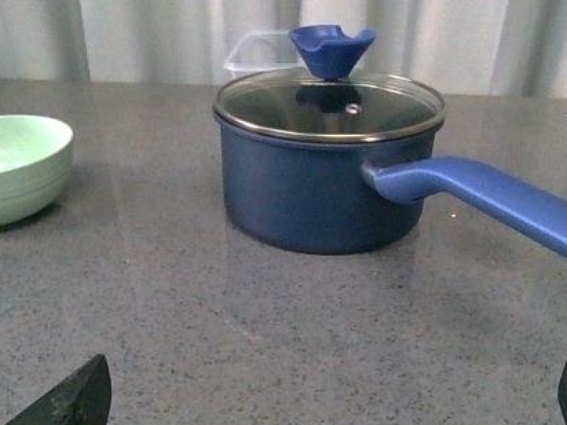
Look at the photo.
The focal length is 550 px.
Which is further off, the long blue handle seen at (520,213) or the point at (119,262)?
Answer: Looks like the point at (119,262).
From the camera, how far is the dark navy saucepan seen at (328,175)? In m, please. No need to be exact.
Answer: Roughly 0.36 m from the viewpoint.
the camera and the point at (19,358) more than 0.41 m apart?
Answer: no
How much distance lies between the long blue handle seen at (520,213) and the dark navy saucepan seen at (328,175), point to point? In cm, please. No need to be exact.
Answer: It comes to 14 cm.
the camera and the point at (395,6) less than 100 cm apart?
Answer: yes
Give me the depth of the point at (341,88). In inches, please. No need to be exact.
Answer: The camera is 17 in from the point at (341,88).
